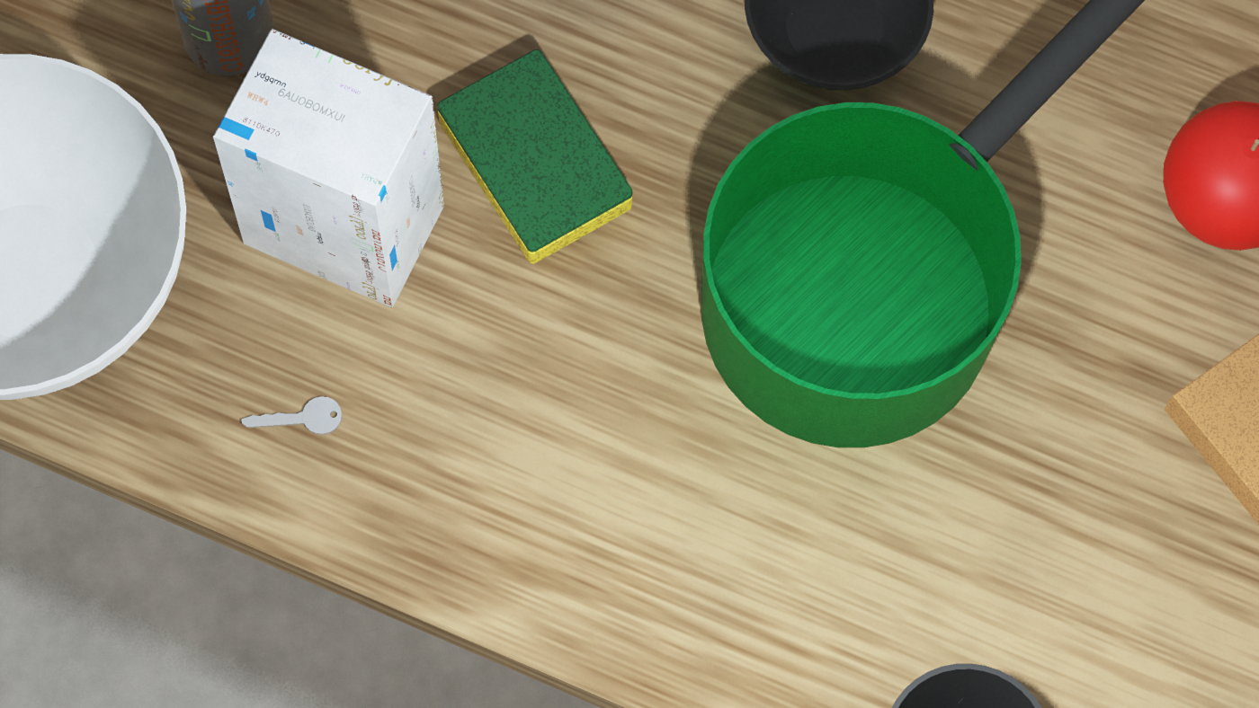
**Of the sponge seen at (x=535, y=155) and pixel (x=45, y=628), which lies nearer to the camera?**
Pretty sure it's the sponge seen at (x=535, y=155).

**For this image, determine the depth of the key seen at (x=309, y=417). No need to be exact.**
Roughly 1.7 metres.

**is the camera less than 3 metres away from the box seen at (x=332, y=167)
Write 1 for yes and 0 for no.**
1

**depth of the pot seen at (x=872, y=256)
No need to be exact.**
Somewhere near 1.7 metres.

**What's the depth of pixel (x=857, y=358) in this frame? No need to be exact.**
I'd say 1.7 metres.

